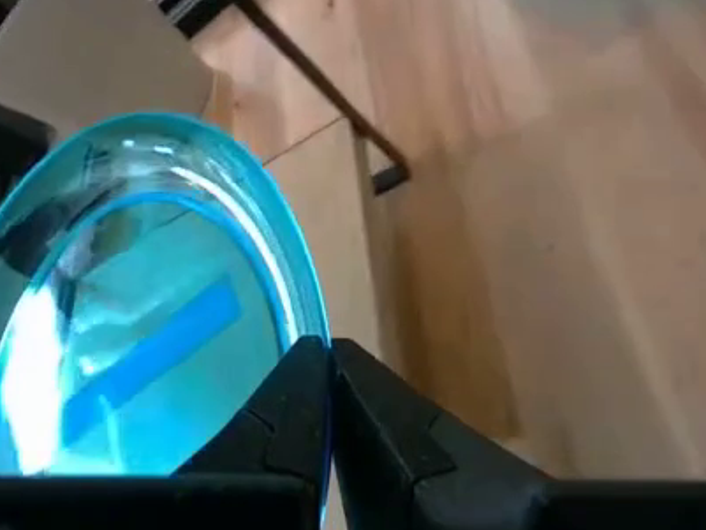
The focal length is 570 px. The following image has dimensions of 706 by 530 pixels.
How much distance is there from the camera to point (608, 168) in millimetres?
214

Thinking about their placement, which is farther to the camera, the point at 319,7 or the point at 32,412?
the point at 319,7

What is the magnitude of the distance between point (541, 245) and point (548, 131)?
5.0 cm

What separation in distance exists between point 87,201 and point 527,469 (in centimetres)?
13.7

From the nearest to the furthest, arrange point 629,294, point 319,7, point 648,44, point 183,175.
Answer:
point 183,175, point 629,294, point 648,44, point 319,7

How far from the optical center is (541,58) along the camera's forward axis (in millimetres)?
250

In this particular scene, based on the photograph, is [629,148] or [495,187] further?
[495,187]

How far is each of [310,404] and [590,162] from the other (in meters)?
0.18

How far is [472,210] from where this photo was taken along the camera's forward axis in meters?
0.24

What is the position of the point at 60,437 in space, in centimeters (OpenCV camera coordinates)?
(-7.7, 4.6, 14.2)

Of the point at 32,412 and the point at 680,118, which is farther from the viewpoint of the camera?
the point at 680,118

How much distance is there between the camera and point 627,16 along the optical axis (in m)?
0.23

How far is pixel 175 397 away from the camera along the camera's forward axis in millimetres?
133

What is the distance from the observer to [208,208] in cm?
13.8

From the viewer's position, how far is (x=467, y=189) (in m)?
0.25

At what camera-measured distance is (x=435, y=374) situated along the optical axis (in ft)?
0.72

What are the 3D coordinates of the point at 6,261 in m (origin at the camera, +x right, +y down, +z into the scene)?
(-0.103, -0.001, 0.157)

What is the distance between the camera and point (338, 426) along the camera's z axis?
88mm

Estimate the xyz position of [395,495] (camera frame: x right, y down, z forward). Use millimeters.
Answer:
(5, 26, 66)

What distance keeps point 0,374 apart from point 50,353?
1.9cm

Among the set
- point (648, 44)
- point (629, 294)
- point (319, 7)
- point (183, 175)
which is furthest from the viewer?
point (319, 7)

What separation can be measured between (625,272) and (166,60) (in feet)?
1.03

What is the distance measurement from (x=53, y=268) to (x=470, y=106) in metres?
0.19
